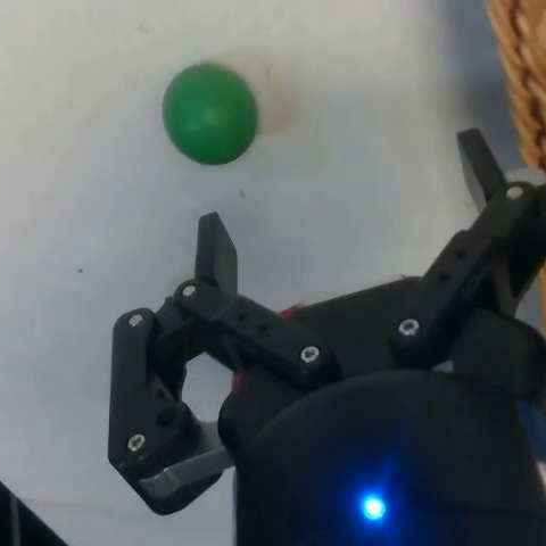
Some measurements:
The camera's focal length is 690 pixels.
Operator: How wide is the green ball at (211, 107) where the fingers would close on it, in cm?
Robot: 4.1cm
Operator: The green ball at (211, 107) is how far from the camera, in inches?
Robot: 11.5in
